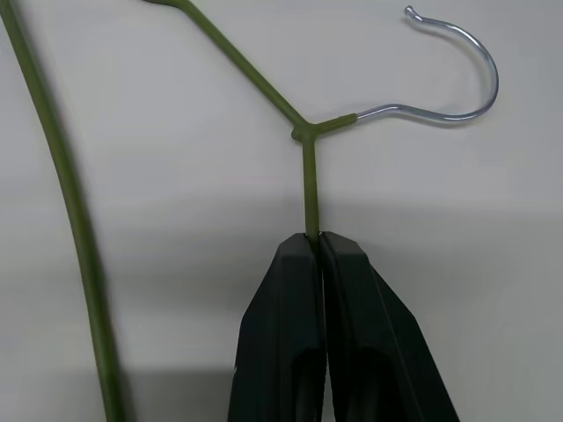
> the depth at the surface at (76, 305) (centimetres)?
about 9.5 centimetres
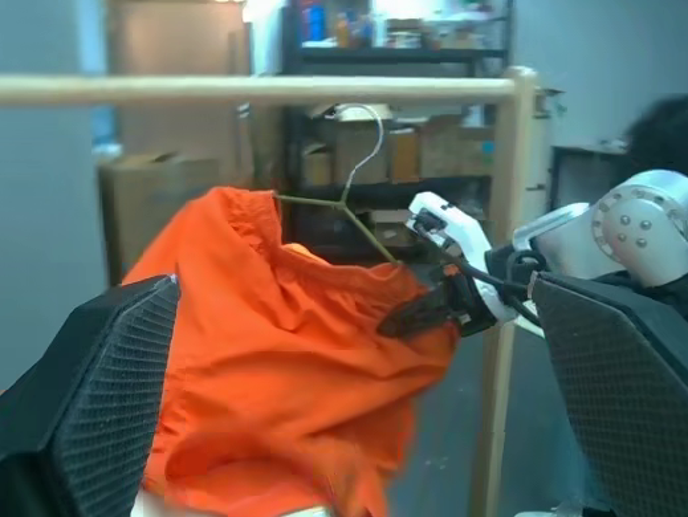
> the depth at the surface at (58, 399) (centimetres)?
about 6.2 centimetres
